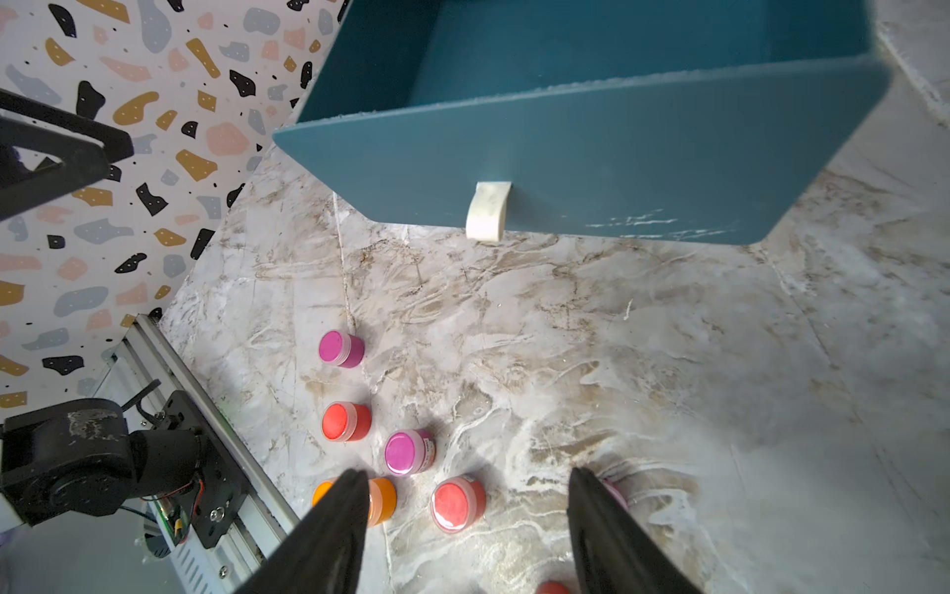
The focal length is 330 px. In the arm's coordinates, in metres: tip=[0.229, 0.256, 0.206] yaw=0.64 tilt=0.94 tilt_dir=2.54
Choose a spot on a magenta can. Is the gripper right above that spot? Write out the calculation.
Magenta can: at (341, 347)
Where the gripper would land: (567, 463)
Error right in the image: about -0.203 m
Error up in the image: about 0.094 m
Image right, in the arm's axes = (cos(yaw), sin(yaw)) = (cos(0.64), sin(0.64)) = (0.802, 0.597)
Image up, in the arm's axes = (-sin(yaw), cos(yaw)) = (-0.597, 0.802)
Move = error right * image right + error up * image up = -0.203 * (0.802, 0.597) + 0.094 * (-0.597, 0.802) = (-0.219, -0.046) m
Target = tip + move = (0.229, 0.256) + (-0.219, -0.046) = (0.010, 0.210) m
Distance to move = sqrt((-0.219)^2 + (-0.046)^2) = 0.224 m
Lined up (within 0.02 m)? 0.224 >= 0.02, so no
